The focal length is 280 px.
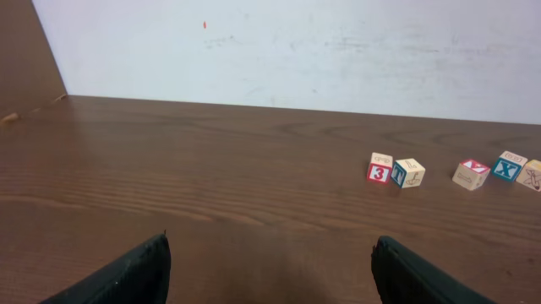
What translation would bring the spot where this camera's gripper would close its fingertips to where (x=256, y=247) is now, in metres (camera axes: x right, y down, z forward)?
(-0.016, 0.070, 0.204)

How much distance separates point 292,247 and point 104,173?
305mm

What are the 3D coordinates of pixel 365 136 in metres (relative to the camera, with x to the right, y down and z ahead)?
(0.177, -0.031, 0.521)

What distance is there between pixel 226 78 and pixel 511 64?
0.575 metres

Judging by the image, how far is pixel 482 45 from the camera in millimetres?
517

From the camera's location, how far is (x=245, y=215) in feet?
1.116

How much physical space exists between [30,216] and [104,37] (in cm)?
43.3

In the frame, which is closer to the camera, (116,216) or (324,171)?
(116,216)

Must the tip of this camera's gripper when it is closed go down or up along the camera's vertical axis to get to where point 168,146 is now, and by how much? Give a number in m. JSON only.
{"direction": "up", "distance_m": 0.045}

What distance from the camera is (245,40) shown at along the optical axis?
0.563 metres

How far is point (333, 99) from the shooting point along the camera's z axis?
1.986 ft

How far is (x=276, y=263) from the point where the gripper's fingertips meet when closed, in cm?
20.4

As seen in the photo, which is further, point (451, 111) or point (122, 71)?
point (122, 71)

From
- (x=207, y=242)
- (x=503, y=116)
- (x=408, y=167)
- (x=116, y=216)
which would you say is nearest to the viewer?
(x=207, y=242)

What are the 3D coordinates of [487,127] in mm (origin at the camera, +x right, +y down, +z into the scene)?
(443, -52, 559)

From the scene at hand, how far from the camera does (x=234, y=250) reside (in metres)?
0.297

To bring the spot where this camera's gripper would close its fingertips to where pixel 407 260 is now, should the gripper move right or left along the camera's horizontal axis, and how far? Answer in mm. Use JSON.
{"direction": "right", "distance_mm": 38}

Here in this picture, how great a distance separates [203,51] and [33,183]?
1.250 ft

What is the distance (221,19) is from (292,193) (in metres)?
0.388

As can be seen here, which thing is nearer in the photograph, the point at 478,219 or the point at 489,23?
the point at 478,219

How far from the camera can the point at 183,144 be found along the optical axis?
0.487 meters

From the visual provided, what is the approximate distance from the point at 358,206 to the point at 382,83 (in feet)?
1.075

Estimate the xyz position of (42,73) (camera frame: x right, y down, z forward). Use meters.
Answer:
(-0.525, -0.181, 0.620)

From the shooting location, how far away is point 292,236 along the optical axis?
1.033ft

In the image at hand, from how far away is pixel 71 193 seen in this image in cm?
37.0

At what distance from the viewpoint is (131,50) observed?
608 mm

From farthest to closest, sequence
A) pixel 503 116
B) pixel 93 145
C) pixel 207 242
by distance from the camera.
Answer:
pixel 503 116 → pixel 93 145 → pixel 207 242
